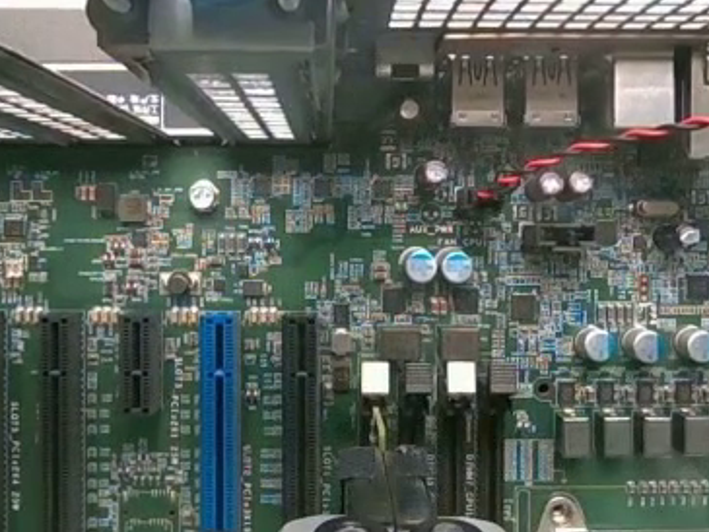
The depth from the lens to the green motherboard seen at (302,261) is 20.1 cm.
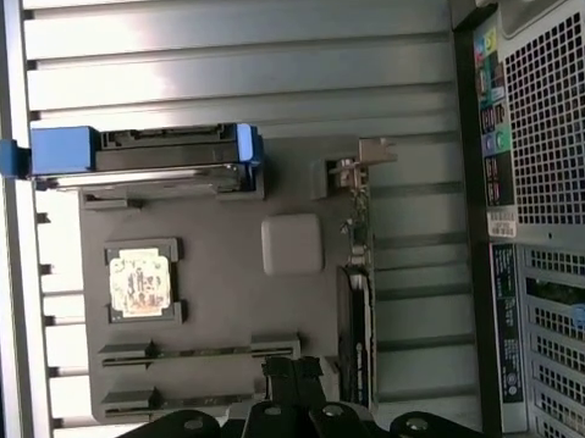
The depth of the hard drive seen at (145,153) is 21.3 cm.
